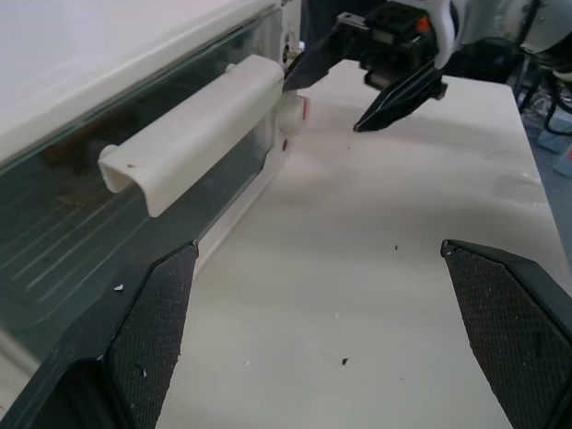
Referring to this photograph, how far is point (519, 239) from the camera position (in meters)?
0.347

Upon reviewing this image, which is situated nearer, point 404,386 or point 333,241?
point 404,386

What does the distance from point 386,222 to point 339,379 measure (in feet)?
0.536

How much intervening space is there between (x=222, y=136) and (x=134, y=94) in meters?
0.048

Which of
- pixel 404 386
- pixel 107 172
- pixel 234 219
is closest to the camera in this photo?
pixel 107 172

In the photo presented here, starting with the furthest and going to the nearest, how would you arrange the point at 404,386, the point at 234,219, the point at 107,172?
the point at 234,219, the point at 404,386, the point at 107,172

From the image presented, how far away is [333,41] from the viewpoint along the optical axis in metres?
0.294

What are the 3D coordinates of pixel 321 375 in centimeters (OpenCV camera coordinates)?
(2.5, 11.1, 24.9)

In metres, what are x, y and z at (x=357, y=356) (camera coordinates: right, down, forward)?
(0.052, 0.102, 0.259)

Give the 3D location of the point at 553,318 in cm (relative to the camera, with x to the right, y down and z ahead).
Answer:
(4.7, 1.8, 6.3)

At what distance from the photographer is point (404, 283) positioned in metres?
0.304

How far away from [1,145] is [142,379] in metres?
0.113

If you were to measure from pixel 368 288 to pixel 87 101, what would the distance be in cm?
23.9

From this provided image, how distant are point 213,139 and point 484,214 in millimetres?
303

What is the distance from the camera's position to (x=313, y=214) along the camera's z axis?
361 millimetres

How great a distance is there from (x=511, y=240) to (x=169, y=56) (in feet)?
1.108

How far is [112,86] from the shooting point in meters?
0.161

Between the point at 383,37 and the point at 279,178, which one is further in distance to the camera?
the point at 279,178

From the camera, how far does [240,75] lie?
0.733 feet

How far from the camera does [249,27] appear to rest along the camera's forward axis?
0.252 metres

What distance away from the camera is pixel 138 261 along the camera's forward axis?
0.266 feet

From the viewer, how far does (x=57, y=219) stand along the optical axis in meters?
0.264

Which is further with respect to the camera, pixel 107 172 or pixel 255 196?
pixel 255 196
